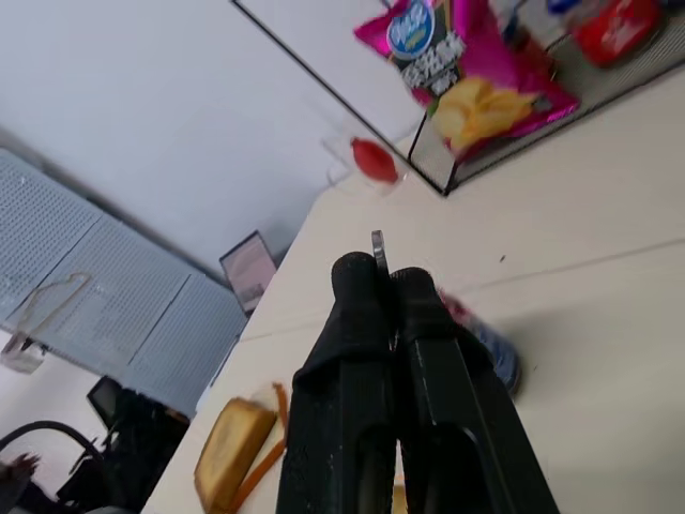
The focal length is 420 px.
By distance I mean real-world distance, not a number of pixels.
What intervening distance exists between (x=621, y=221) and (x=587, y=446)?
0.499 ft

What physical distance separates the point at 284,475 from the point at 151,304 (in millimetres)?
1708

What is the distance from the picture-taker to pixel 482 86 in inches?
15.62

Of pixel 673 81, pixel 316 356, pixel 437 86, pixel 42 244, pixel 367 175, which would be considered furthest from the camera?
pixel 42 244

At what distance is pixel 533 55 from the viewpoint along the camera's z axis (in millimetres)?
439

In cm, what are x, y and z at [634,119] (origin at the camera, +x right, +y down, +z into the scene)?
(23.3, -11.0, 32.6)

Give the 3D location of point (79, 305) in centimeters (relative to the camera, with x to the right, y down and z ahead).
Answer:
(-91.9, 16.8, 148.9)

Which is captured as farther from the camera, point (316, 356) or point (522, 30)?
point (522, 30)

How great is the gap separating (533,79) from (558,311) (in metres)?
0.236

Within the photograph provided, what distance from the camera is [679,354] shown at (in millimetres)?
202

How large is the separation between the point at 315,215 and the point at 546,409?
29.56 inches

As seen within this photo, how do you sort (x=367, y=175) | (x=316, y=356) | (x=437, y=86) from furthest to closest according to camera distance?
(x=367, y=175) > (x=437, y=86) > (x=316, y=356)

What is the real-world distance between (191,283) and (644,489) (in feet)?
5.511

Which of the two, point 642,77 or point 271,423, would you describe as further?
point 271,423

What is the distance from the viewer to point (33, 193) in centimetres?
147.2

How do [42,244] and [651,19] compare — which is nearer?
[651,19]

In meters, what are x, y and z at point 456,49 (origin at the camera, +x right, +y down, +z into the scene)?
(0.110, -0.193, 0.385)

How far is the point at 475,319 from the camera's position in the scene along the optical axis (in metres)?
0.257

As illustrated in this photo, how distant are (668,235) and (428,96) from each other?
263 millimetres

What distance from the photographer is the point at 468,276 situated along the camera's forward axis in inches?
14.65

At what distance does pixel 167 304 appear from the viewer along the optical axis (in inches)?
64.45

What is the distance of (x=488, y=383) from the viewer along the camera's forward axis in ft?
0.221

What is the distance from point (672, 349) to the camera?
20.6 centimetres
